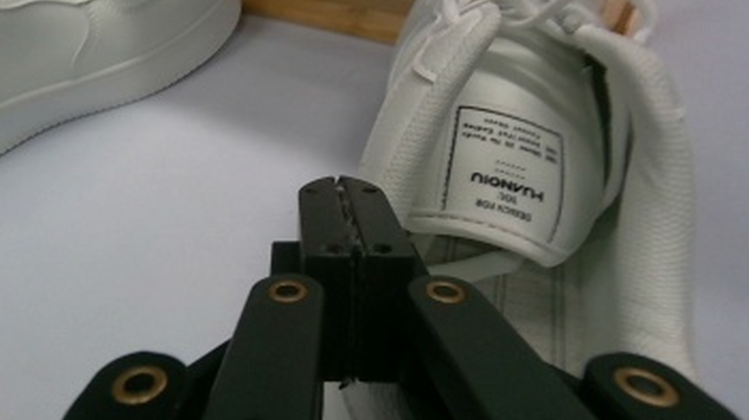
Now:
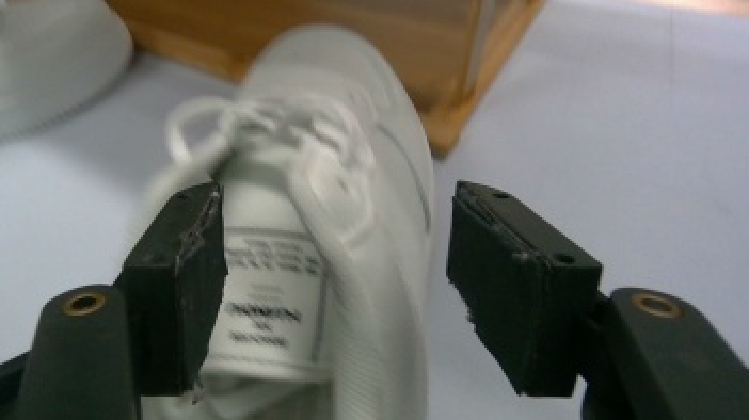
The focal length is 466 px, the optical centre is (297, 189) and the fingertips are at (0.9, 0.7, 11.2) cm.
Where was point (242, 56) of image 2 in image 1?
[358, 7]
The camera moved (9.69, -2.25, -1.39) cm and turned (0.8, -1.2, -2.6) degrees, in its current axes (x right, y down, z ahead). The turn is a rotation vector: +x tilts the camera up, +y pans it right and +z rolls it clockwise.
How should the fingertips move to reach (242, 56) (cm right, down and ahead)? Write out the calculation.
Match in image 1: (358, 7)
Lens distortion: small
Corrected for the turn = (358, 7) rotated by (-0.8, 1.2, 2.6) degrees = (376, 17)
Parallax in x = 376 - 242 = 134 px
Pixels from centre = 376 - 297 = 79 px
Depth = (focal length * move right - pixels from centre * move ahead) / parallax = (466 * 9.69 - 79 * (-1.39)) / 134 = (4515.54 - (-109.81)) / 134 = 4625.35 / 134 = 34.5 cm
Right of the camera = (x - centre x) * depth / focal length = (242 - 297) * 34.5 / 466 = -4.1 cm
Down from the camera = (y - centre y) * depth / focal length = (56 - 189) * 34.5 / 466 = -9.8 cm
From the fingertips = (right, down, depth) - fingertips = (-4.1, -9.8, 34.5) - (0.9, 0.7, 11.2) = (-5.0, -10.5, 23.3) cm
If I closed now, would that point be between the fingertips? no
